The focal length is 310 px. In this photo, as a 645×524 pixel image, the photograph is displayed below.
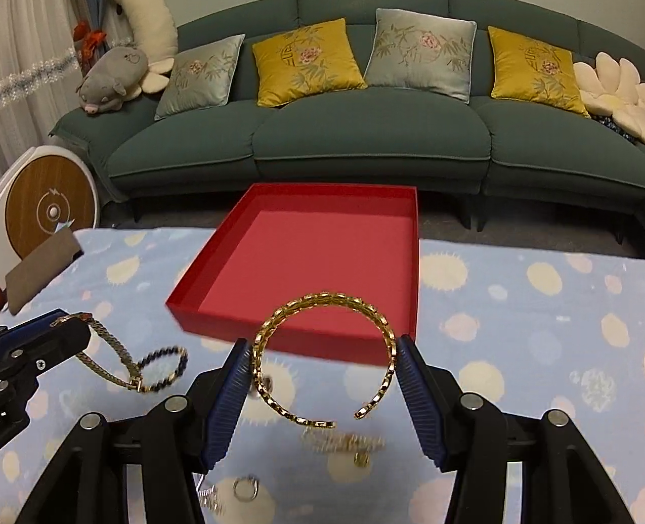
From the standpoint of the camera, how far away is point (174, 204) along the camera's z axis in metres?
1.372

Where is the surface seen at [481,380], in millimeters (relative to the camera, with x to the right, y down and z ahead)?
(141, 106, 237)

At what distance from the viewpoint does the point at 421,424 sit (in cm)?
8.0

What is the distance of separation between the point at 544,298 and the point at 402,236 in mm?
198

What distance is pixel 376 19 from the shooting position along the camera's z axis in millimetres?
1049

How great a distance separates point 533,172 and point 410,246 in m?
0.631

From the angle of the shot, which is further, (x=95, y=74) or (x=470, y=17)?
(x=470, y=17)

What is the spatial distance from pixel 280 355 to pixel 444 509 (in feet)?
0.662

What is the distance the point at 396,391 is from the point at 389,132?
0.724 meters

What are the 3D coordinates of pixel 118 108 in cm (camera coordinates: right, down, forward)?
(-90.8, -68.2, 104.0)

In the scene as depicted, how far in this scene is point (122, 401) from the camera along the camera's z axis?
25.1cm

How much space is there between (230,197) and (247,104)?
42.7 centimetres

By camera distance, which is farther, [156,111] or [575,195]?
[156,111]

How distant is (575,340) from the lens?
0.240 metres

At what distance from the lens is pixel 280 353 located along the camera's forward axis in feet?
0.941

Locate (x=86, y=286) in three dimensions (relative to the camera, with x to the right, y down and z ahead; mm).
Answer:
(-378, 40, 392)

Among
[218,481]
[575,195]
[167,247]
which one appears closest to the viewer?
[218,481]

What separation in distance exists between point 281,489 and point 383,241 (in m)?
0.305

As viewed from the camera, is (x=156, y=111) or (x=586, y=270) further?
(x=156, y=111)

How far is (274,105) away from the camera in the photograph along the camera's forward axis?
1.067m

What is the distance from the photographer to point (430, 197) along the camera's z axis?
1.150m

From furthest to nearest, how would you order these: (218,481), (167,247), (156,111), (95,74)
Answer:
1. (156,111)
2. (95,74)
3. (167,247)
4. (218,481)

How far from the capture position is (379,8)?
996 millimetres
